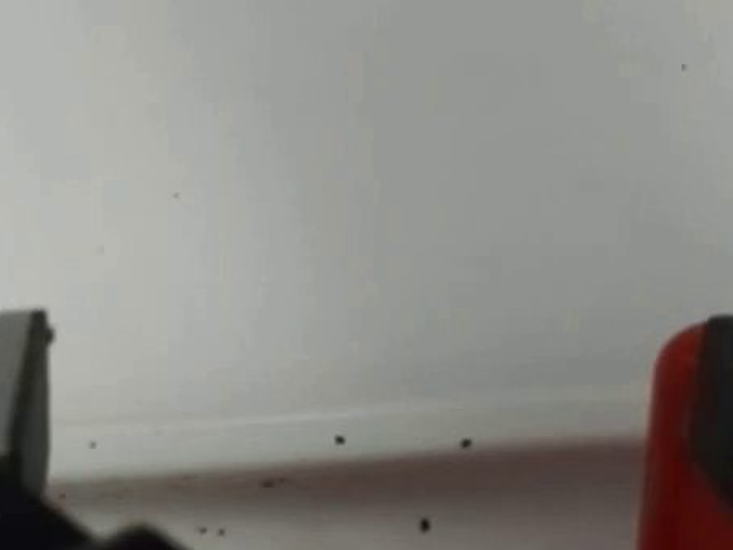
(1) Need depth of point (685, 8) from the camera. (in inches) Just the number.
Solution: 12
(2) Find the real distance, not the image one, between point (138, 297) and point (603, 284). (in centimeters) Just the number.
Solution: 11
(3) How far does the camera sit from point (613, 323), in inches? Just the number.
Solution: 11
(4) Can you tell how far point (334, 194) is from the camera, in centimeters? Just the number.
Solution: 28
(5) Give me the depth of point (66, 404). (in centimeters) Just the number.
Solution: 27
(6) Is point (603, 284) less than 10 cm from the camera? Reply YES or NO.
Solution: NO
